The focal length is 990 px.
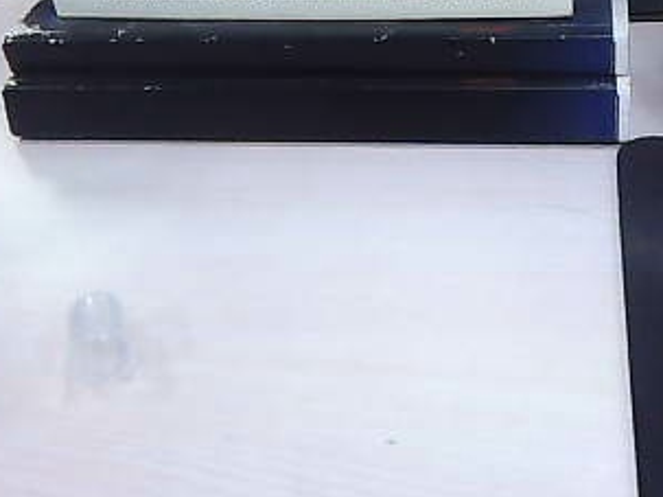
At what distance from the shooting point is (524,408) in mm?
315

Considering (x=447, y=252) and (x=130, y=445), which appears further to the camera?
(x=447, y=252)

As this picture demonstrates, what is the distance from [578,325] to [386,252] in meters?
0.083

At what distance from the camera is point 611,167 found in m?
0.419

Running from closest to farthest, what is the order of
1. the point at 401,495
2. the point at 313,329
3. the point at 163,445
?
the point at 401,495, the point at 163,445, the point at 313,329

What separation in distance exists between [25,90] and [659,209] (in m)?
0.299

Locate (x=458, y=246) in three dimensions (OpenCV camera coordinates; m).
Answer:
(0.049, -0.001, 0.387)

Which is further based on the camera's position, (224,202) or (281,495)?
(224,202)

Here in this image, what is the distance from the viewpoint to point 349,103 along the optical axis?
1.485ft

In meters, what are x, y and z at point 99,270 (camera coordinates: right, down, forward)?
(-0.090, 0.008, 0.403)

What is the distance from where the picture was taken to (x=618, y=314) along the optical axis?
34.3cm

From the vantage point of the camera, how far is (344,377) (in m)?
0.337

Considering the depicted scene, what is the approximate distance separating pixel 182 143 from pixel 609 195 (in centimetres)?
20.2

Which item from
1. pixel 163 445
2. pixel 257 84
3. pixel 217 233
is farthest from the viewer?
pixel 257 84

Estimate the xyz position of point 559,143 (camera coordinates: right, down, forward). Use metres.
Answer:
(0.102, -0.047, 0.438)

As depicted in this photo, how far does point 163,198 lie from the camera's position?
1.451ft

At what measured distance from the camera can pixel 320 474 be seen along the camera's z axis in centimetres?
30.5

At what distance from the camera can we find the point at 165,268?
0.399 metres

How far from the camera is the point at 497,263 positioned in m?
0.375

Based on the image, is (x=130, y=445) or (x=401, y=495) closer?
(x=401, y=495)

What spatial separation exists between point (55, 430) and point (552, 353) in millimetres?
162

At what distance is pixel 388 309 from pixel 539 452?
0.084 metres

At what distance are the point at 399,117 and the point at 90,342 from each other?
0.550 ft
